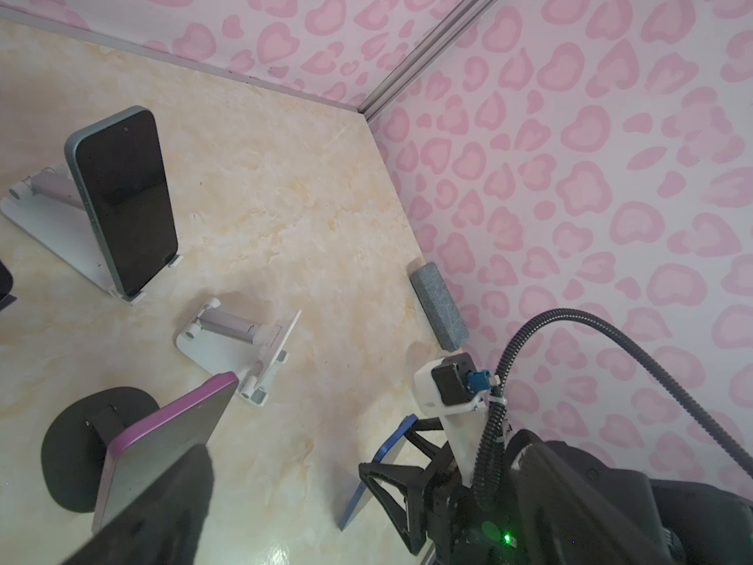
**Pushed sideways the long way to the frame's border, which border does the white stand at (221,340) hit, right or left?**
right

**If you stood opposite the camera facing the lens, which side is the phone at (114,151) on, right or left?**
right

